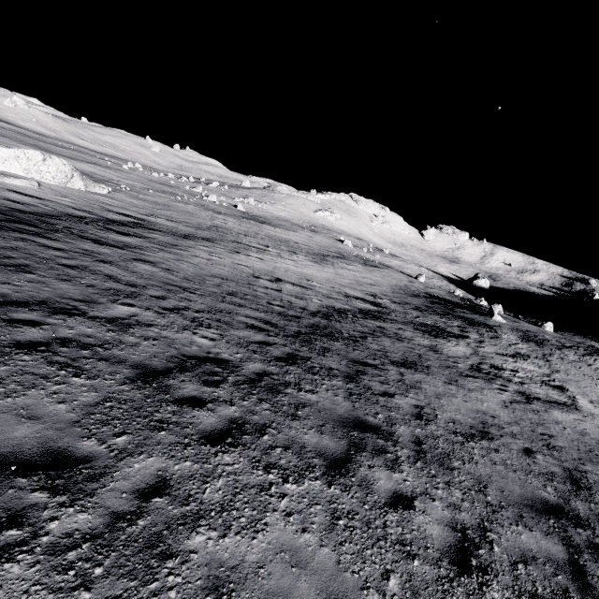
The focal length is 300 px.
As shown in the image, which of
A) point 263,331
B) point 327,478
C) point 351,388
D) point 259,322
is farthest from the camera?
point 259,322

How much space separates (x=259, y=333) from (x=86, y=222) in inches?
555

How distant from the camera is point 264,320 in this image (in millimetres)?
11844

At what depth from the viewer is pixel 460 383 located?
12484 millimetres

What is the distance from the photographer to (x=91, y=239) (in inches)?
567

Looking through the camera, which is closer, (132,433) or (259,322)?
(132,433)

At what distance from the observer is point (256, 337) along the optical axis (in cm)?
1003

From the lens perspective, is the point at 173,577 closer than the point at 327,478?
Yes

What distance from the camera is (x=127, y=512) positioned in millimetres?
3477

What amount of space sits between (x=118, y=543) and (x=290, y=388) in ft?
15.6

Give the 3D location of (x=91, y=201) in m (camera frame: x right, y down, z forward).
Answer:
(-16.56, -7.78, 23.81)

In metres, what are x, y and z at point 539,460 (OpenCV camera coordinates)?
(6.61, 4.45, 8.25)

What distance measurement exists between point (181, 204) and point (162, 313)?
118ft

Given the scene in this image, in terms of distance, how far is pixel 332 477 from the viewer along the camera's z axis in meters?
5.09

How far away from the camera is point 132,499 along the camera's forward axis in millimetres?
3637

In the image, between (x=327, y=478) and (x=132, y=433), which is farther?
(x=327, y=478)

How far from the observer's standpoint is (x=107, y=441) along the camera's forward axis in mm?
4293

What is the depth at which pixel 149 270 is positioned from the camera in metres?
13.0

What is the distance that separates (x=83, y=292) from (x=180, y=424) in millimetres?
6216

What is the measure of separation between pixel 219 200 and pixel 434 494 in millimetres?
67838

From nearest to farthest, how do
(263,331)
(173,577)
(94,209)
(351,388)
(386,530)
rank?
1. (173,577)
2. (386,530)
3. (351,388)
4. (263,331)
5. (94,209)

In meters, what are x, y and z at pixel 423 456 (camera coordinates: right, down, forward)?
(2.75, 3.47, 6.64)

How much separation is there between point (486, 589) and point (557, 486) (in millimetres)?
4961
